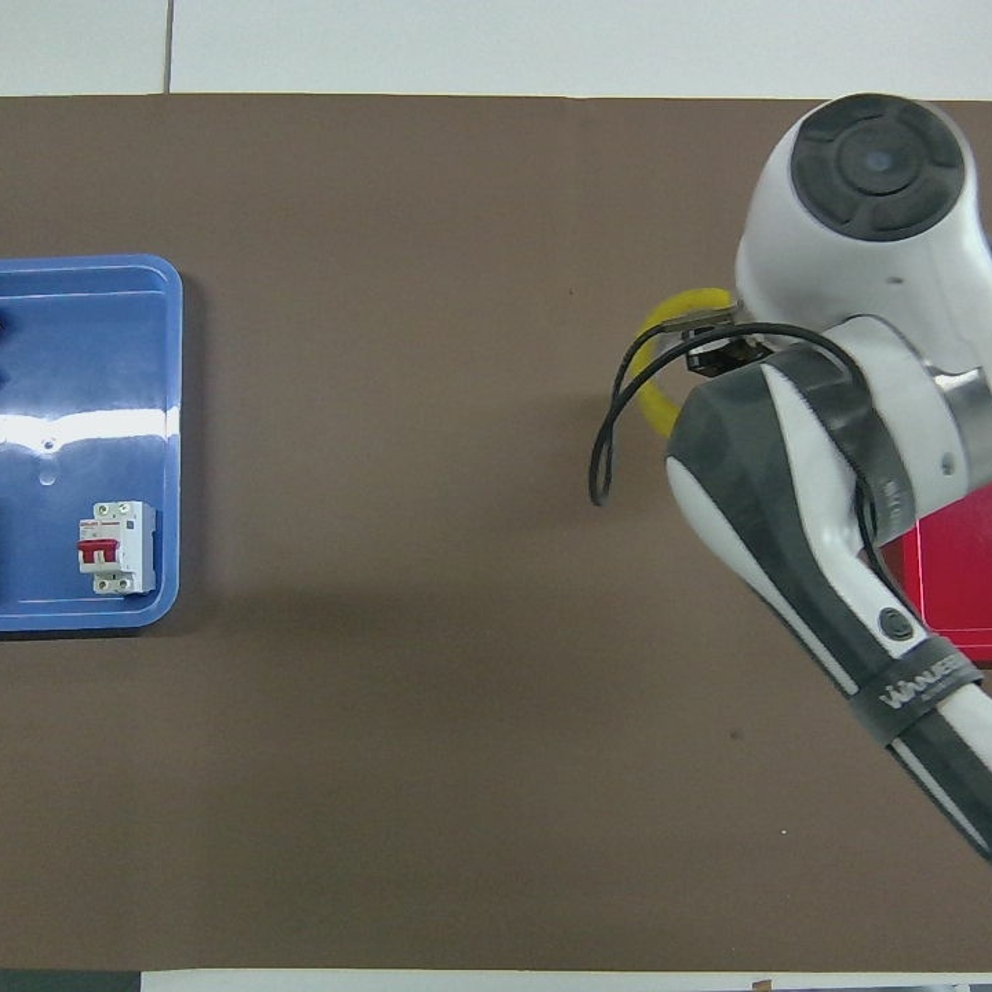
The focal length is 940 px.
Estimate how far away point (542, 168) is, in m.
0.889
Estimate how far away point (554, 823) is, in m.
0.822
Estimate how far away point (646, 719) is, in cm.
83.8
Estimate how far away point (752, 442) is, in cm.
39.4
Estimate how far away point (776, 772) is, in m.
0.833
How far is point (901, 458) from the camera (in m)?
0.388
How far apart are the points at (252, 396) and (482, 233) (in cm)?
26.2
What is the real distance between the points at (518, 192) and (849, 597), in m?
0.622
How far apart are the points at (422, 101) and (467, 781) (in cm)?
63.2
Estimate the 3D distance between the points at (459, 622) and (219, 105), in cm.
53.9
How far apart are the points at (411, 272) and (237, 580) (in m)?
0.324
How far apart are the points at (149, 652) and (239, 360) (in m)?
0.276
